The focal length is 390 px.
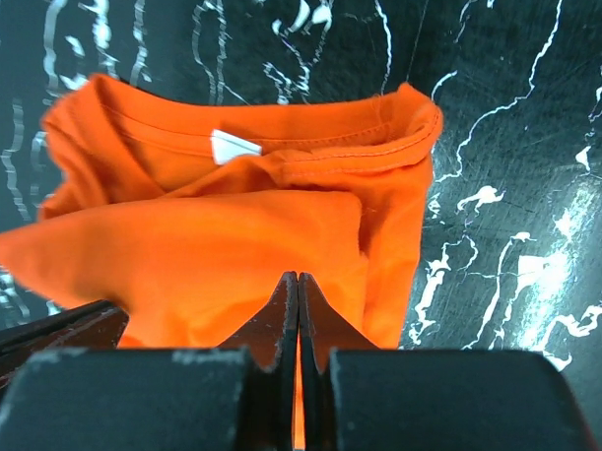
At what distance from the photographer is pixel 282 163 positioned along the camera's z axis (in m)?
0.20

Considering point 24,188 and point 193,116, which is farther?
point 24,188

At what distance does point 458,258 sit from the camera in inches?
8.39

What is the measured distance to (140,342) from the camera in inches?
8.17

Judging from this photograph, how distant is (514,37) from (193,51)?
162 mm

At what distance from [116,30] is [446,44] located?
179mm

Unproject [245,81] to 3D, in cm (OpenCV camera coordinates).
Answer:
(-3.0, -7.9, 21.1)

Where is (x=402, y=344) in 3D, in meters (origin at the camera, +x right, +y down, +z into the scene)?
(0.062, 0.073, 0.235)

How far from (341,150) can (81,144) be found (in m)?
0.16

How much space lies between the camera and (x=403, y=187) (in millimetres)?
186

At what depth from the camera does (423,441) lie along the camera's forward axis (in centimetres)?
2.9

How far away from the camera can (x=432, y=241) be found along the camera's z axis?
21.4cm

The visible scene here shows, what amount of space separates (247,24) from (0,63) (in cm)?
16.3

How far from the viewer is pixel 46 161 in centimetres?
25.3

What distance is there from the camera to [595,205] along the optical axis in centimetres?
19.1

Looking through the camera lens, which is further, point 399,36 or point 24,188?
point 24,188

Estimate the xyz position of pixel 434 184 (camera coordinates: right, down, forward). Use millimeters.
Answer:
(71, -22, 205)

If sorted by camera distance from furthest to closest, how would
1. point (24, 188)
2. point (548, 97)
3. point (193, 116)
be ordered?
point (24, 188) > point (193, 116) > point (548, 97)

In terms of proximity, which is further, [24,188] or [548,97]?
[24,188]

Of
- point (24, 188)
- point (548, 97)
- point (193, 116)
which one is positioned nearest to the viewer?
point (548, 97)

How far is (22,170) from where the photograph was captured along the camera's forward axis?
0.850 ft

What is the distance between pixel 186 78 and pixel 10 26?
0.12 meters

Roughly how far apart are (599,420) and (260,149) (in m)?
0.25
